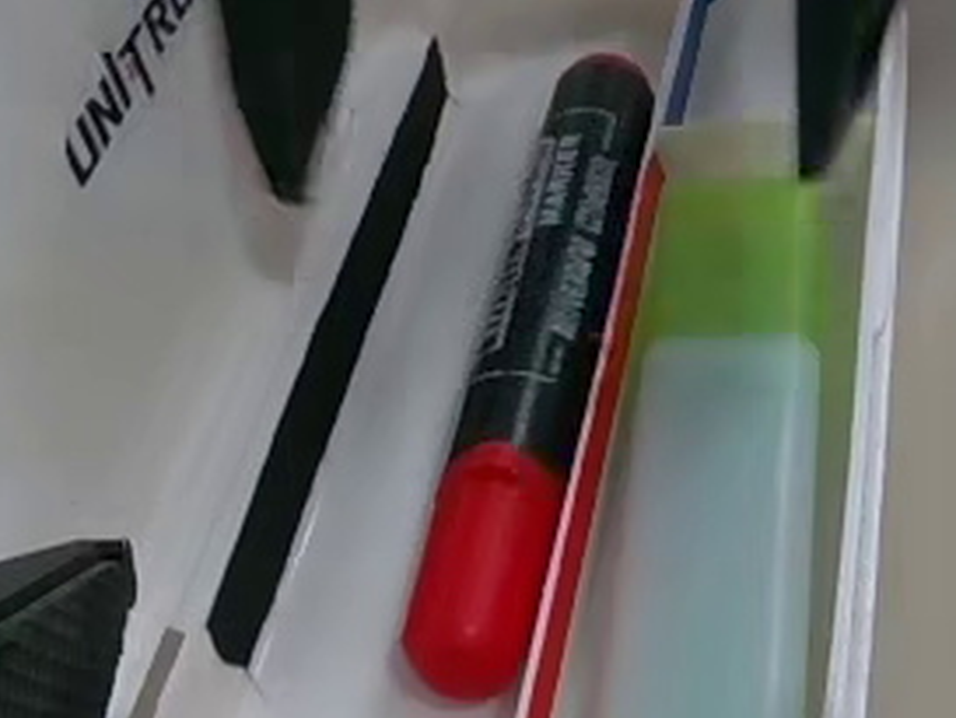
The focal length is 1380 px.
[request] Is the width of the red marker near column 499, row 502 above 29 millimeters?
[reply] No.
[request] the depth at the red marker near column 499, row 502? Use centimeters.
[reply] 19 centimeters.
